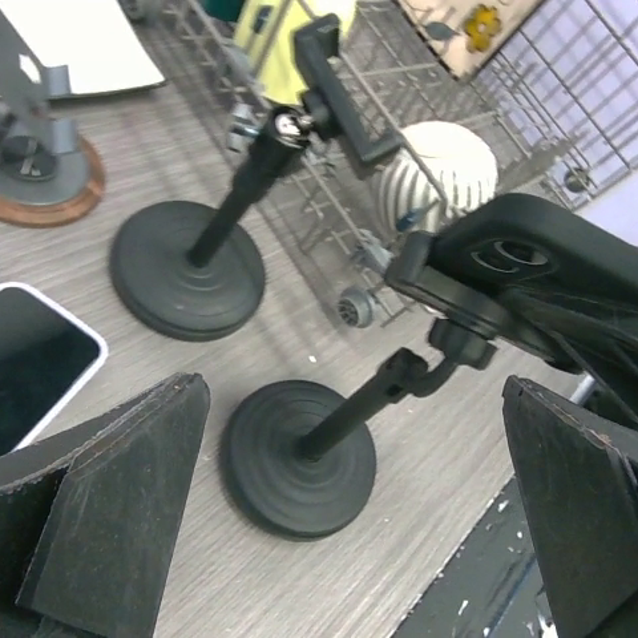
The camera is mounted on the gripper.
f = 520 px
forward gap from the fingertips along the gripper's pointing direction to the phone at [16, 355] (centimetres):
9.7
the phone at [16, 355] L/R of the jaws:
left
